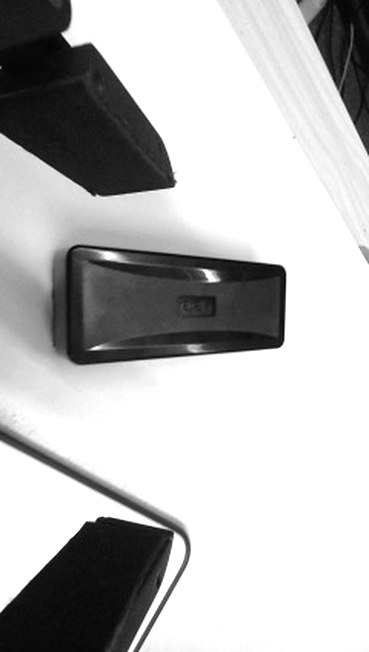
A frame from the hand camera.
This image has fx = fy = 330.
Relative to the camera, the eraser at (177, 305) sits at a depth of 0.162 meters.
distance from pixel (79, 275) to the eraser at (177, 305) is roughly 0.048 meters
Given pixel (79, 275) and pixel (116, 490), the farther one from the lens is pixel (116, 490).
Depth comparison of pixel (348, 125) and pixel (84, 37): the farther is pixel (348, 125).
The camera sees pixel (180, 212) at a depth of 0.191 meters.
